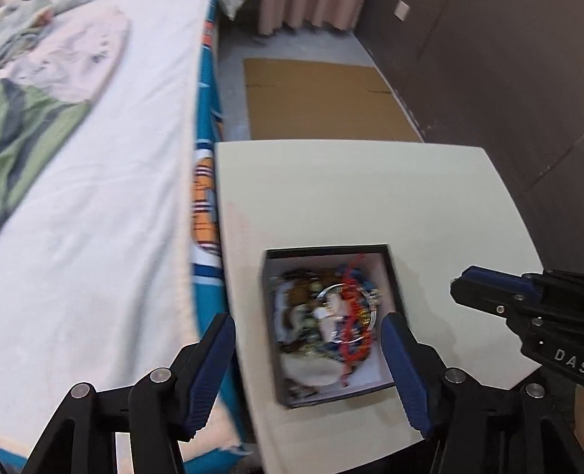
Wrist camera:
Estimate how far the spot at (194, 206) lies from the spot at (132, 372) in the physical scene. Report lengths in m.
0.176

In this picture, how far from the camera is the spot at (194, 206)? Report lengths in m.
0.295

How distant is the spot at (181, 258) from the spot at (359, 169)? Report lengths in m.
0.231

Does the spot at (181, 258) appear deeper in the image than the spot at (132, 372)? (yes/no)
yes

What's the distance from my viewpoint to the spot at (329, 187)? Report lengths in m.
0.329

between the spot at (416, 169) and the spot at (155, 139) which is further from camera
spot at (416, 169)

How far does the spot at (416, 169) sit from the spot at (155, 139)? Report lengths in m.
0.343

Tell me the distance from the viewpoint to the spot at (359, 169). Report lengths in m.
0.350

